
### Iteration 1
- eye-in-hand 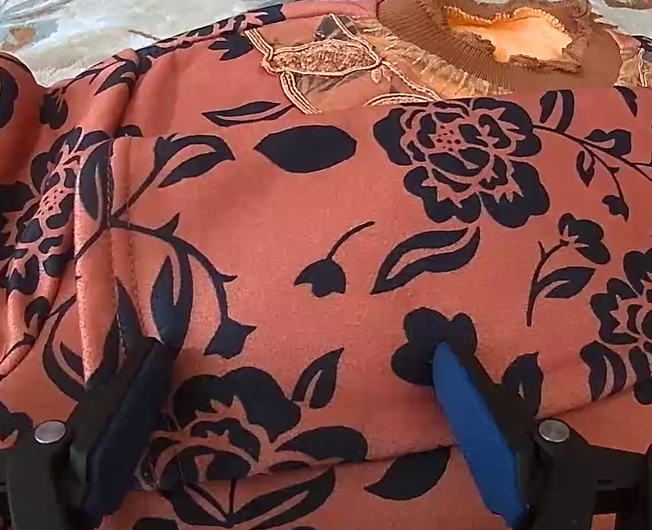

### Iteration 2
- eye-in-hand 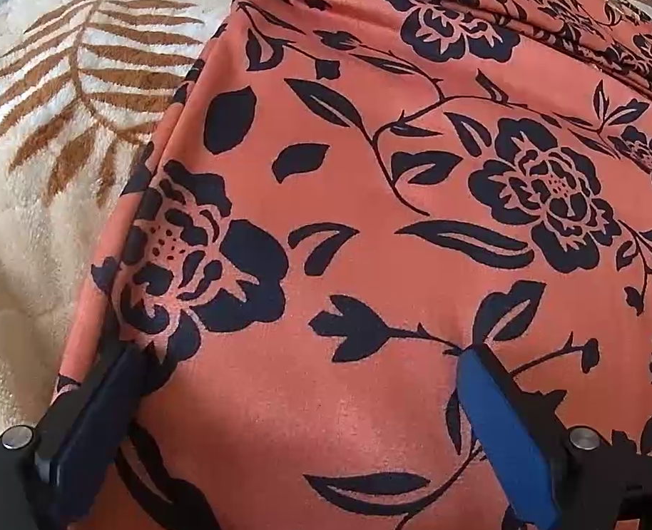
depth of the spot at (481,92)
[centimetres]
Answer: 18.4
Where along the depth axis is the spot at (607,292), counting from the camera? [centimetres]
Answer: 14.5
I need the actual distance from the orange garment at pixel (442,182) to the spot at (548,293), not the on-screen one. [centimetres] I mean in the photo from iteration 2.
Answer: 5.6
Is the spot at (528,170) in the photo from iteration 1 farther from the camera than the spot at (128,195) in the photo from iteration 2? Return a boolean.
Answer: True
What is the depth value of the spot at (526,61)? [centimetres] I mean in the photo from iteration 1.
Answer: 19.1
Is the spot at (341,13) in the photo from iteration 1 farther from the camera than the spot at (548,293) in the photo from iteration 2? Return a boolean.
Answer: True
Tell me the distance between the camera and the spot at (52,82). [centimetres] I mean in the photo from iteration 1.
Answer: 18.2
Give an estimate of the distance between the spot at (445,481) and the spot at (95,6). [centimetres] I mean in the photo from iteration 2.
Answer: 25.3
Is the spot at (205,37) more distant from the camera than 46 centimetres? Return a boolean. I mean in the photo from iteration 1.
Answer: False
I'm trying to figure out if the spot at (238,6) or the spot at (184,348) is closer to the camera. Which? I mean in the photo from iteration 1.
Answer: spot at (184,348)
